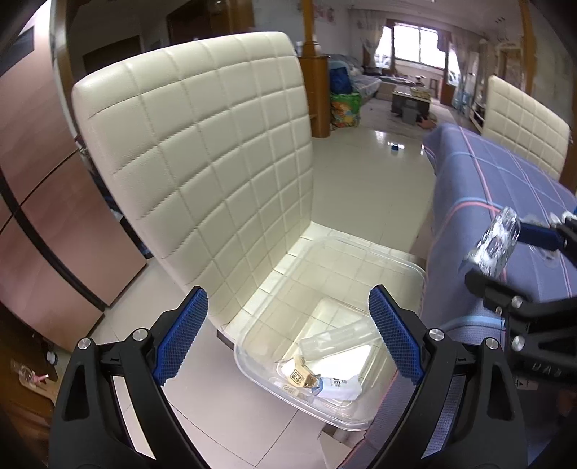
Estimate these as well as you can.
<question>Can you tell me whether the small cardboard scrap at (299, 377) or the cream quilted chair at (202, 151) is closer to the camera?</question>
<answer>The cream quilted chair.</answer>
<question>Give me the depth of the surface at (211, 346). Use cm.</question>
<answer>81.5 cm.</answer>
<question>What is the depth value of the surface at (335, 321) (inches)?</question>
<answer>16.3 in.</answer>
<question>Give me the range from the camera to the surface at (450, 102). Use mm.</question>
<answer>3563 mm.</answer>
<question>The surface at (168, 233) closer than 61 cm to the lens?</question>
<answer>Yep.</answer>
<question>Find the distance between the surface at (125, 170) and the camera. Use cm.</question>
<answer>17.8 cm.</answer>
